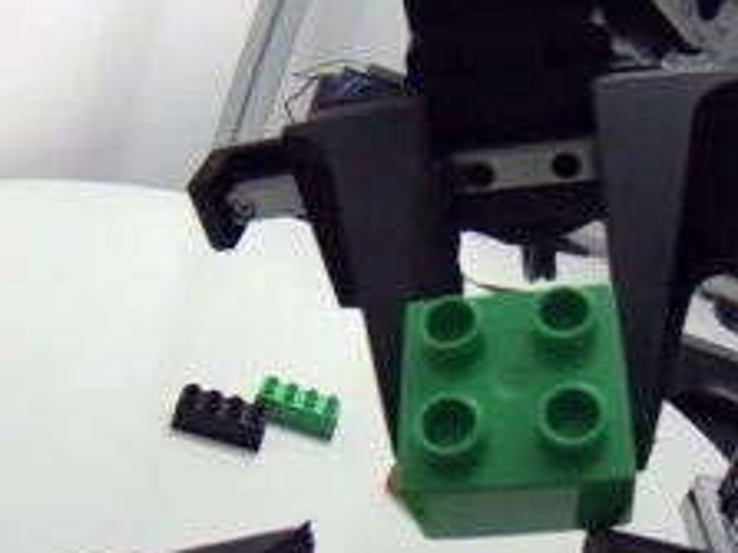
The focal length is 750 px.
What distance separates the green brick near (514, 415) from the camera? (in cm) 9.7 centimetres, roughly.
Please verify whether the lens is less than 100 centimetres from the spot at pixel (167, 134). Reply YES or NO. NO
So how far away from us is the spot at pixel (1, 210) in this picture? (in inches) Depth: 31.2 inches.
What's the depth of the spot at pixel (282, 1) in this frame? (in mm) Maybe 1070 millimetres.
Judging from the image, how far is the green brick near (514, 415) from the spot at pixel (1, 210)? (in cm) It's about 83.0 centimetres.
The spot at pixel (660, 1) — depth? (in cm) It's about 25.3 centimetres away.
